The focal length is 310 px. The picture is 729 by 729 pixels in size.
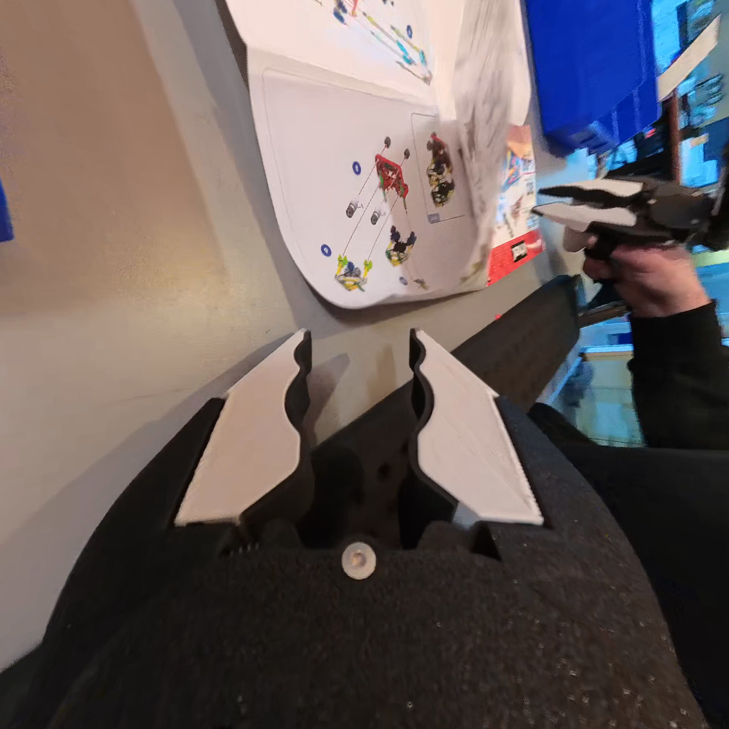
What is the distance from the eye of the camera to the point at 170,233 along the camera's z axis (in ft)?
0.390

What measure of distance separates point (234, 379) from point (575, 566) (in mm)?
126

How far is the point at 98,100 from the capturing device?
105mm

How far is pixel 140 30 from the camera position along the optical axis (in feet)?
0.374

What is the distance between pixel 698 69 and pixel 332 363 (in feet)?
27.745

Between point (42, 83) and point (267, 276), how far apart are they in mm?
87

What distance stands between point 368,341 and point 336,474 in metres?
0.080

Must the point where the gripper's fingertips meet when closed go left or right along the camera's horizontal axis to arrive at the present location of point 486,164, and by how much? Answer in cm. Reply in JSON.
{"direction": "right", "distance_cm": 11.5}

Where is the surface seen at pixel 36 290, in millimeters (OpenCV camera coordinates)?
(-101, -23, 94)

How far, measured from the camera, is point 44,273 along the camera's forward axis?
0.314 ft

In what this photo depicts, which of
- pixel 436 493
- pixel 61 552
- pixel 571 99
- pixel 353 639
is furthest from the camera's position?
pixel 571 99

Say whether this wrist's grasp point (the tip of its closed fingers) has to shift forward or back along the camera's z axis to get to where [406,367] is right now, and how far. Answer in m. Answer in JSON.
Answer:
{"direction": "forward", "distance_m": 0.059}

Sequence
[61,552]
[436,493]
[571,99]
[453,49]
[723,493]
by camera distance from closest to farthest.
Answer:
[436,493], [61,552], [723,493], [453,49], [571,99]

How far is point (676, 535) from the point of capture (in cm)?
19.4

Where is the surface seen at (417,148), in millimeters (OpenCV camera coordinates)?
(38, -157, 223)

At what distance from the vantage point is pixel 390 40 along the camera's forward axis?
0.667 ft

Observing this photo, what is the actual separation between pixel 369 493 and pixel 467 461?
98mm

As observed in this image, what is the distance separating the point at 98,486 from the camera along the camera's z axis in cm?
10.3

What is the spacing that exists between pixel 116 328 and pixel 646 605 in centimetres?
15.3

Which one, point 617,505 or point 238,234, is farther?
point 617,505

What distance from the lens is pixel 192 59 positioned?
4.95 inches

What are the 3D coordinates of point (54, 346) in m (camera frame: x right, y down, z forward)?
(-0.098, -0.006, 0.097)

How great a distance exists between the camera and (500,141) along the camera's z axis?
11.89 inches

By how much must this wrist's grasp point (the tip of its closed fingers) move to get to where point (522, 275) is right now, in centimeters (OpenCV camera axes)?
(18.2, -8.7, 20.1)

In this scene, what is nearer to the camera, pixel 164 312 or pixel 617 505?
pixel 164 312

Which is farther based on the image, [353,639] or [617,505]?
[617,505]

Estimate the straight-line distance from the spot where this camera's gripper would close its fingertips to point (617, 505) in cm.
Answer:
23.4
